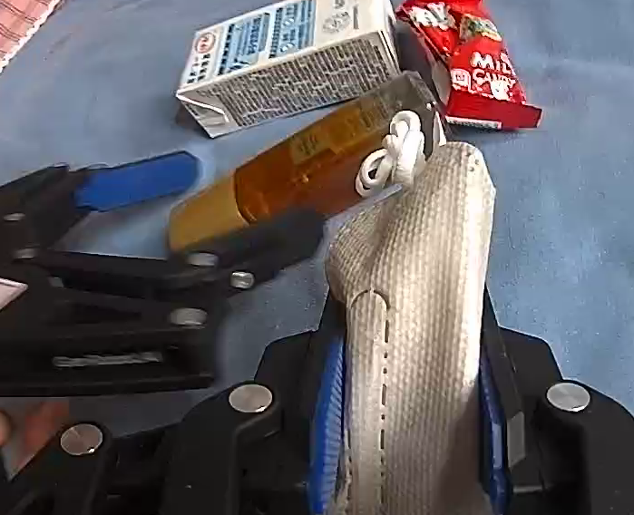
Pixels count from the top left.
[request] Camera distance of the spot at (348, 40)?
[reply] 23.8 cm
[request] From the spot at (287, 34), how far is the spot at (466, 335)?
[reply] 21.0 cm
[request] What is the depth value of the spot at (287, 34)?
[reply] 25.7 cm
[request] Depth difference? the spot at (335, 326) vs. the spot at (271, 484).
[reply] 2.7 cm
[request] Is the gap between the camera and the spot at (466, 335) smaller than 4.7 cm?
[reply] No
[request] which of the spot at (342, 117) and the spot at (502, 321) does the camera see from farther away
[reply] The spot at (342, 117)
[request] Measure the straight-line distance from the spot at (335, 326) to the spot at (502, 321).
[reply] 8.9 cm
